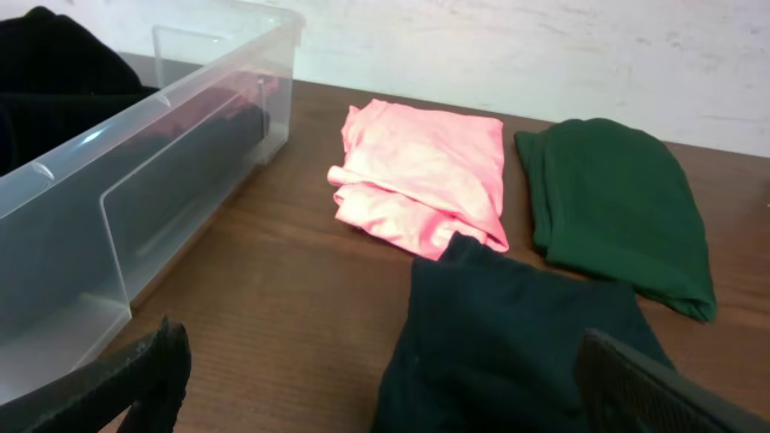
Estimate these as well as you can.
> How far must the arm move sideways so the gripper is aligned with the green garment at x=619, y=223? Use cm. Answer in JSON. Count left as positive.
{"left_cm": -20.6}
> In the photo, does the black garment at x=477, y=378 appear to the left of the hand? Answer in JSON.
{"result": false}
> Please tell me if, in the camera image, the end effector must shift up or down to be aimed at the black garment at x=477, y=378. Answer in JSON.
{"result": "down"}
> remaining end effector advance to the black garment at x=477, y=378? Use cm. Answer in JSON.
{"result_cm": 9.2}
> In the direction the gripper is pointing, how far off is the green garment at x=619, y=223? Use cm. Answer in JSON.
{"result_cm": 23.6}
